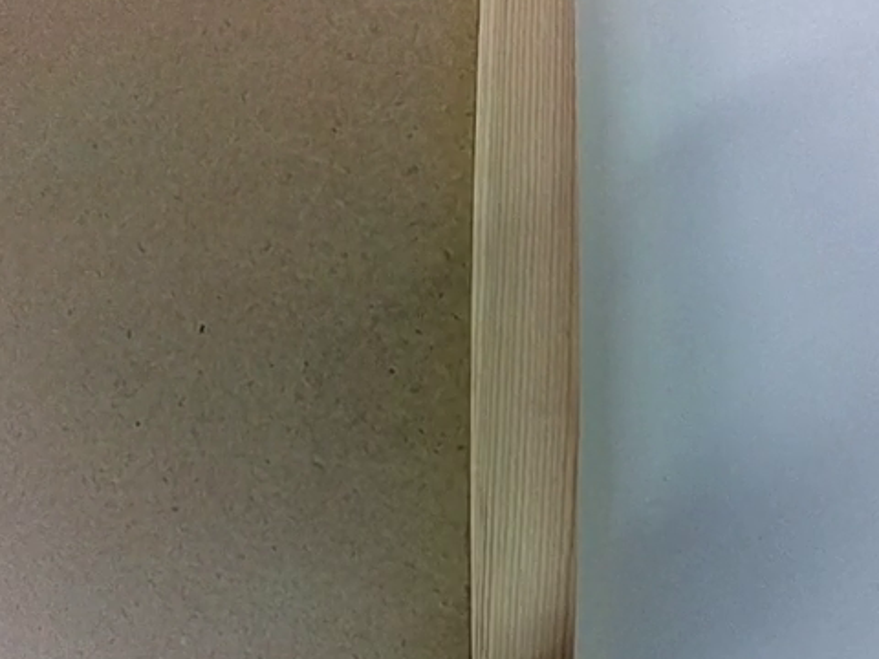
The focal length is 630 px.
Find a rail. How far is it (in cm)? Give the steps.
Location: (526, 335)
Opposite edges: (471, 408), (577, 408)
Span in the image = 577 - 471 = 106 px
Actual span ~ 1.4 cm
Depth = focal length * actual span / span in the image = 630 * 1.4 / 106 = 8.3 cm
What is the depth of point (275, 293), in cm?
10.2
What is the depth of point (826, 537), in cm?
10.3
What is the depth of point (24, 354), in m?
0.10
